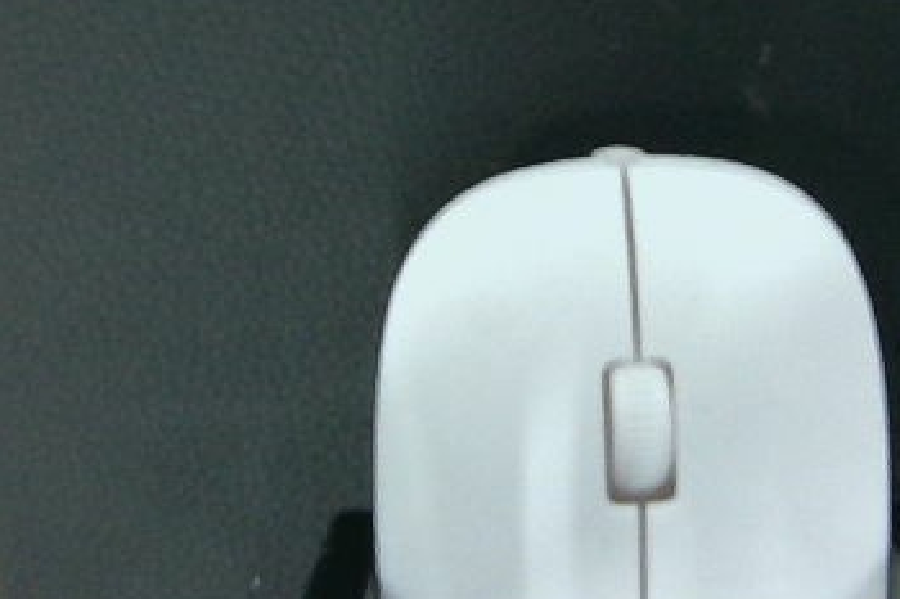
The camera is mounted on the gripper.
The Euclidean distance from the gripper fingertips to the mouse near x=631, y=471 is 0.038 m.
